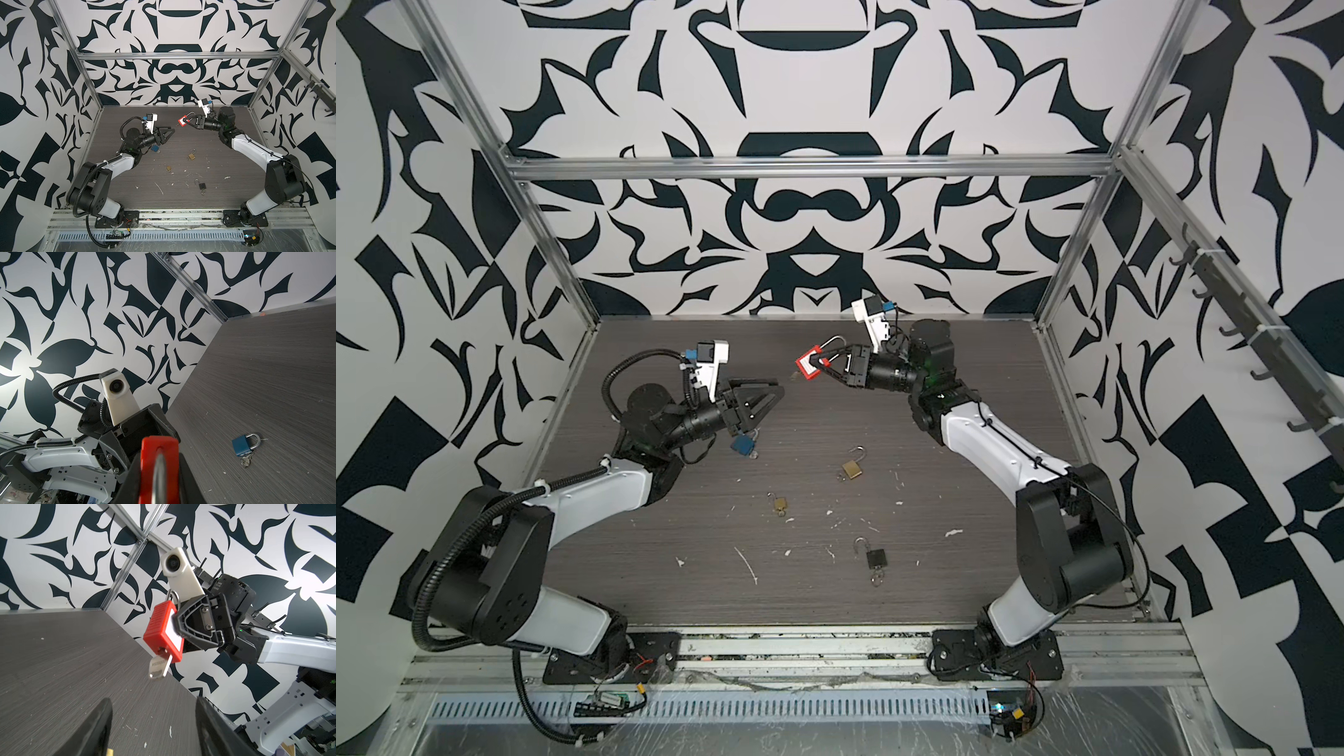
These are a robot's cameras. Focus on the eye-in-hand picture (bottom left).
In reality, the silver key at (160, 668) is 17 millimetres wide.
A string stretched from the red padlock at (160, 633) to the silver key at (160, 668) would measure 27 millimetres.
